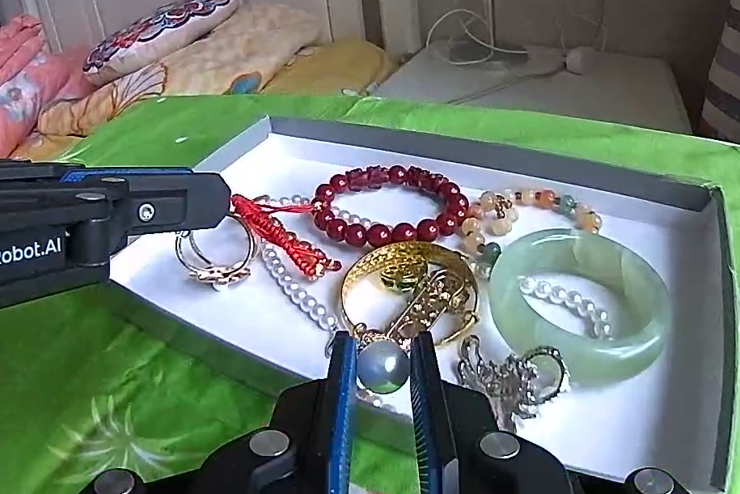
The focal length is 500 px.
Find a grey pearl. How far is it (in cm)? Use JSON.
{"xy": [382, 365], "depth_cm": 11.7}
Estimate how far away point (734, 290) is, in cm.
16.0
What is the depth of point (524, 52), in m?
0.899
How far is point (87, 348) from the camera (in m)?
0.218
